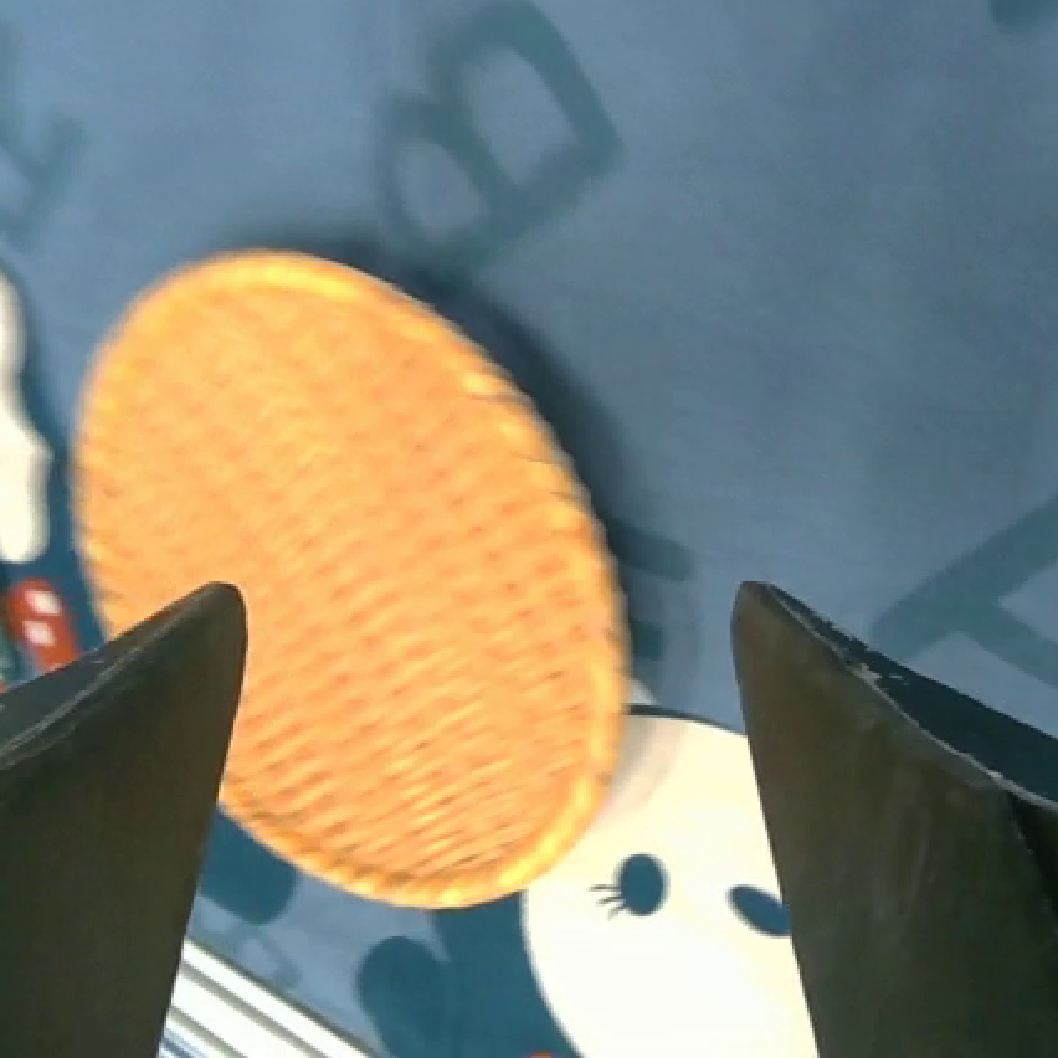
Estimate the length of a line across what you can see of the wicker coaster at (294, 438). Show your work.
True size ≈ 17.4 cm
Edge pixels: (164, 281), (548, 867)
Size in pixels = √((548 - 164)² + (867 - 281)²) = 701 px
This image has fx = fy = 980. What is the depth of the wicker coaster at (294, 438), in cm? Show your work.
Distance = focal length · true size / size in pixels = 980 · 17.4 / 701 = 24.3 cm
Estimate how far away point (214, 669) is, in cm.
13.3
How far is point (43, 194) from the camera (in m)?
0.29
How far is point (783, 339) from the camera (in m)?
0.19
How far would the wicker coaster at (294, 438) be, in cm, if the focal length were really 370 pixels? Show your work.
Distance = focal length · true size / size in pixels = 370 · 17.4 / 701 = 9.2 cm
